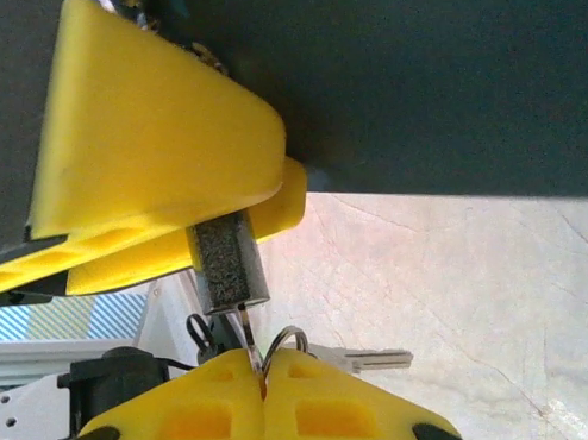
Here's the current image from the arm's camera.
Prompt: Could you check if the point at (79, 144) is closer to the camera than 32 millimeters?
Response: Nope.

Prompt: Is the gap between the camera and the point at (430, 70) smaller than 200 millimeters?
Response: Yep.

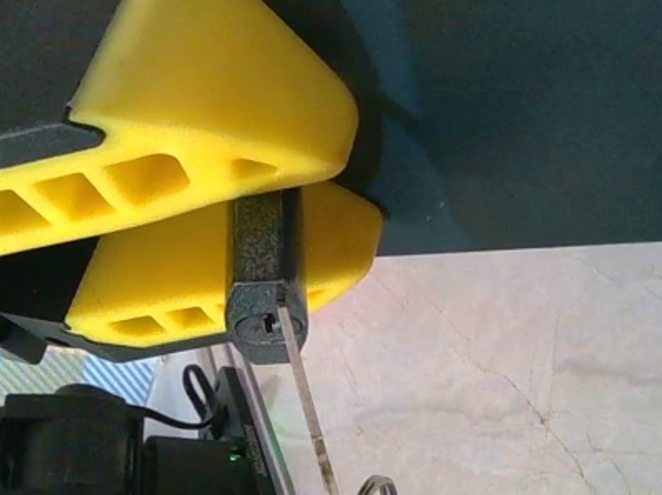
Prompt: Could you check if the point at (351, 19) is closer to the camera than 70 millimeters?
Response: Nope.

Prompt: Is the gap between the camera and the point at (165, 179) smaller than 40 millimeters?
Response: Nope.

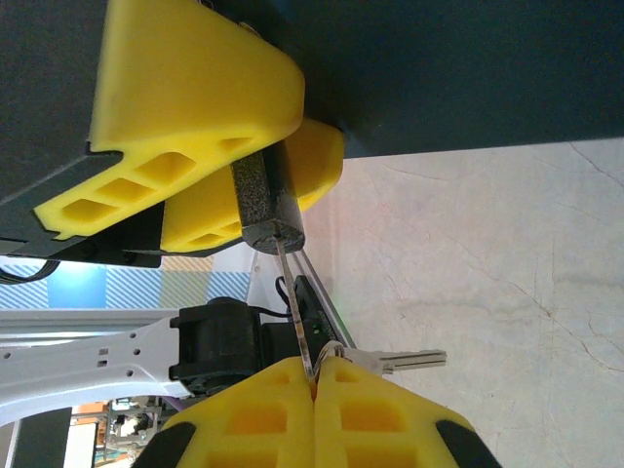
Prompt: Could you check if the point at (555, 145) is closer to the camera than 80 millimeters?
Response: Nope.

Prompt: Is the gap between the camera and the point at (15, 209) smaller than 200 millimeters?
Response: Yep.

